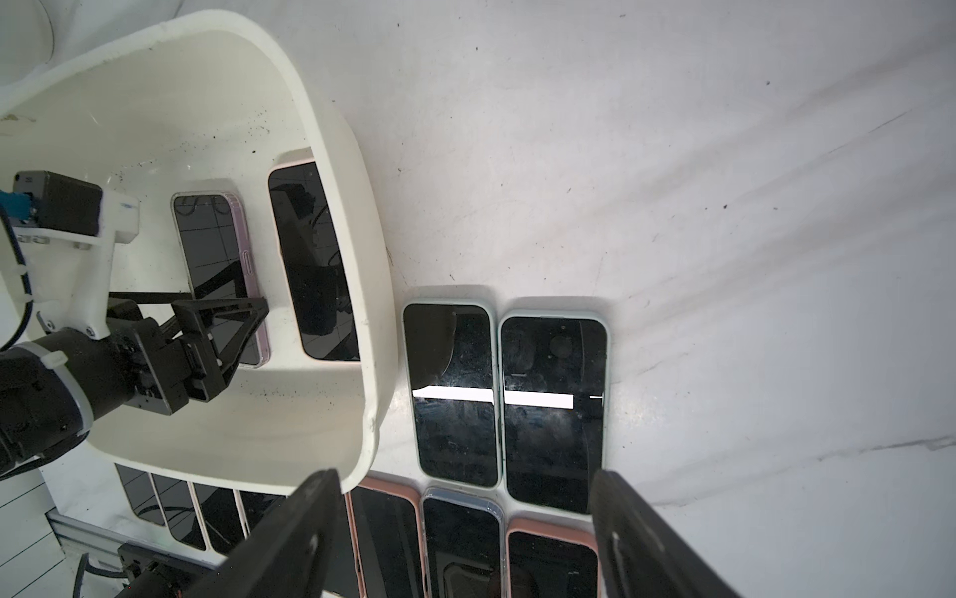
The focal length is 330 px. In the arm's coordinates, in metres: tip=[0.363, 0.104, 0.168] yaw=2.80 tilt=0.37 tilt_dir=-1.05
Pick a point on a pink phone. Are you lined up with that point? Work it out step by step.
Pink phone: at (383, 503)
Where the gripper would land: (528, 331)
Offset right in the picture: about -0.124 m
Offset up in the picture: about -0.169 m
Picture right, in the arm's axes = (cos(yaw), sin(yaw)) = (cos(2.80), sin(2.80)) = (-0.942, 0.335)
Picture up, in the arm's axes = (-sin(yaw), cos(yaw)) = (-0.335, -0.942)
Move = offset right * picture right + offset up * picture up = -0.124 * (-0.942, 0.335) + (-0.169) * (-0.335, -0.942) = (0.173, 0.118) m
Goal = tip + move = (0.363, 0.104) + (0.173, 0.118) = (0.536, 0.222) m
Length of the move = sqrt(0.173^2 + 0.118^2) = 0.209 m
Lined up (within 0.02 m)? 0.209 >= 0.02, so no
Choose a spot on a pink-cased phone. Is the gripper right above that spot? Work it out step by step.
Pink-cased phone: at (529, 526)
Where the gripper would land: (528, 331)
Offset right in the picture: about 0.008 m
Offset up in the picture: about -0.156 m
Picture right, in the arm's axes = (cos(yaw), sin(yaw)) = (cos(2.80), sin(2.80)) = (-0.942, 0.335)
Picture up, in the arm's axes = (-sin(yaw), cos(yaw)) = (-0.335, -0.942)
Move = offset right * picture right + offset up * picture up = 0.008 * (-0.942, 0.335) + (-0.156) * (-0.335, -0.942) = (0.045, 0.150) m
Goal = tip + move = (0.363, 0.104) + (0.045, 0.150) = (0.408, 0.254) m
Length of the move = sqrt(0.045^2 + 0.150^2) = 0.157 m
Lined up (within 0.02 m)? 0.157 >= 0.02, so no
